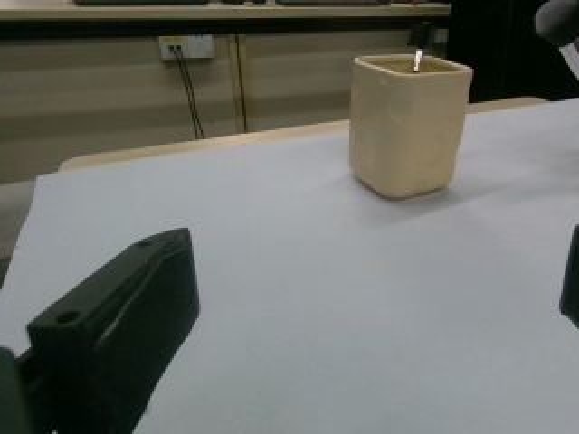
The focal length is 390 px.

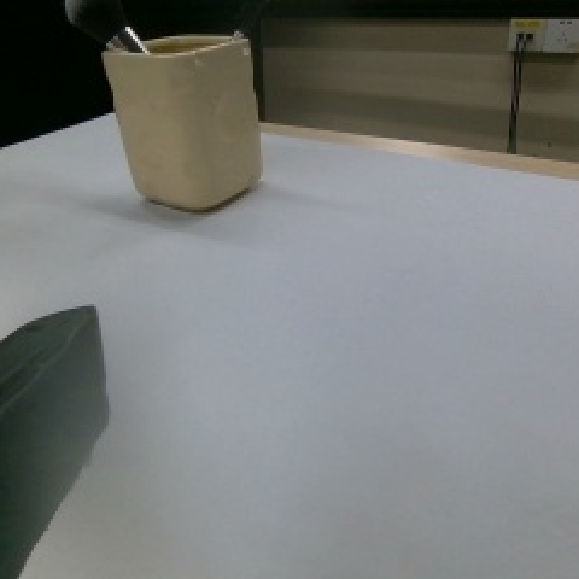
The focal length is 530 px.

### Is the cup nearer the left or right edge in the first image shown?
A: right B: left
A

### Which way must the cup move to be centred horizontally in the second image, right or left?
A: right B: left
A

